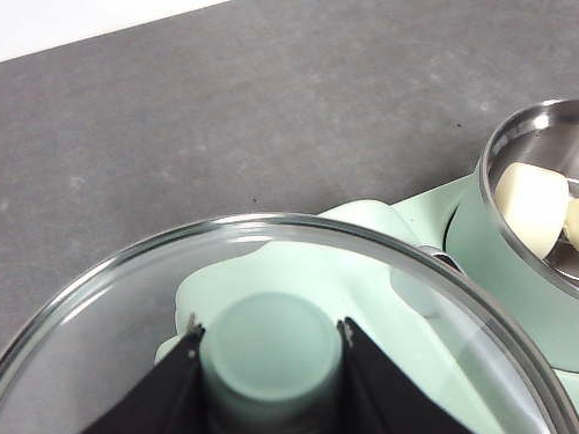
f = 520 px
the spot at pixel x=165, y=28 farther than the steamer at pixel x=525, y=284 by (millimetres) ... 308
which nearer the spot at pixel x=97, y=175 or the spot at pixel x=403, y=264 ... spot at pixel x=403, y=264
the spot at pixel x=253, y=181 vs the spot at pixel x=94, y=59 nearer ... spot at pixel x=253, y=181
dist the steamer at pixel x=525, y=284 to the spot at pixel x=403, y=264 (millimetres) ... 158
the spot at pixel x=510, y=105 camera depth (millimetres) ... 551
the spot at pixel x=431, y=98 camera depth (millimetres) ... 553
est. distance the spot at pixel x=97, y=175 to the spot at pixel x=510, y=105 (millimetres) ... 417
